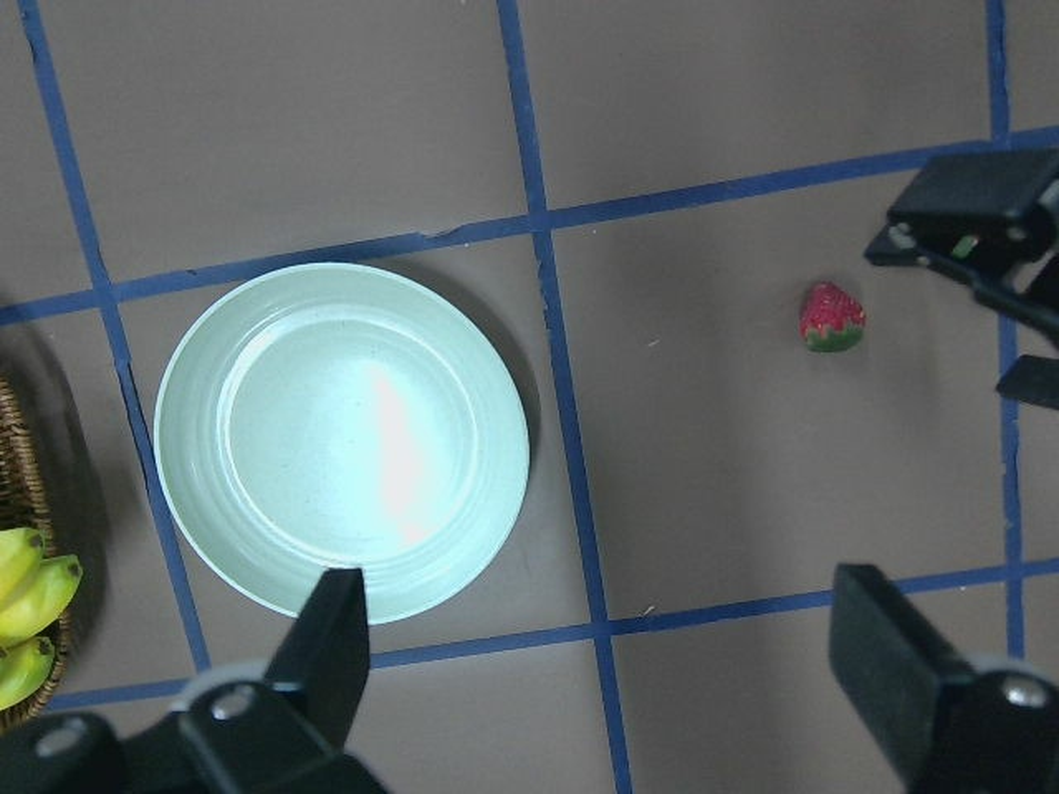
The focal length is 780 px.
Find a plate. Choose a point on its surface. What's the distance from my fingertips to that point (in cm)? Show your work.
Where the fingertips would meet: at (598, 582), depth: about 15.9 cm
Plate: at (340, 420), depth: about 42.6 cm
Forward = object depth - fingertip depth = 42.6 - 15.9 = 26.7 cm
Right of the fingertips: about -12.3 cm
Down from the fingertips: about -2.4 cm
Total distance = sqrt(forward^2 + right^2 + down^2) = sqrt(26.7^2 + (-12.3)^2 + (-2.4)^2) = 29.5 cm
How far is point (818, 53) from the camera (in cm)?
38.8
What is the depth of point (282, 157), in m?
0.403
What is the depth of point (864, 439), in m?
0.429
